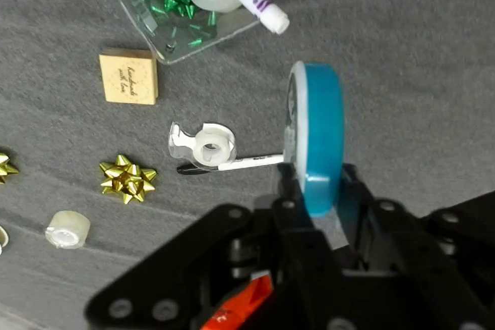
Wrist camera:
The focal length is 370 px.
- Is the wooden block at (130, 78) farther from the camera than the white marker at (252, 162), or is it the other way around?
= white marker
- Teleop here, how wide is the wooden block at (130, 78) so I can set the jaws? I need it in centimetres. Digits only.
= 5.4
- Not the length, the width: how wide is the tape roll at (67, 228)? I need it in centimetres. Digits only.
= 5.4
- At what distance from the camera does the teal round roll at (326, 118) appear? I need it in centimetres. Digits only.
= 15.7
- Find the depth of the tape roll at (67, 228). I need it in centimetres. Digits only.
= 51.3
